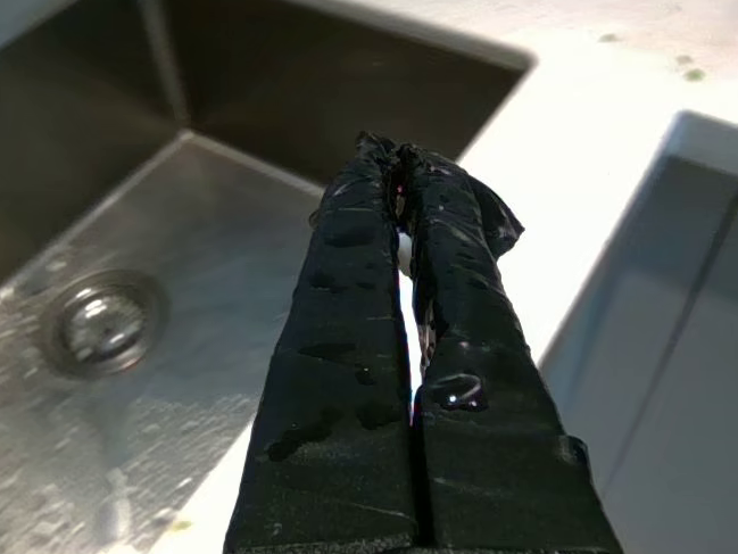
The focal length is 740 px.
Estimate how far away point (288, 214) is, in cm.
74.0
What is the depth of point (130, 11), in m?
0.72
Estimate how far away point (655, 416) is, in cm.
70.8
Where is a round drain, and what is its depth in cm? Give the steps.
Pixel: (104, 315)
Edge pixels: (46, 323), (162, 323)
Apparent size = 162 − 46 = 116 px
Physical size ≈ 10.8 cm
Depth = focal length × physical size ÷ apparent size = 740 × 10.8 ÷ 116 = 68.9 cm
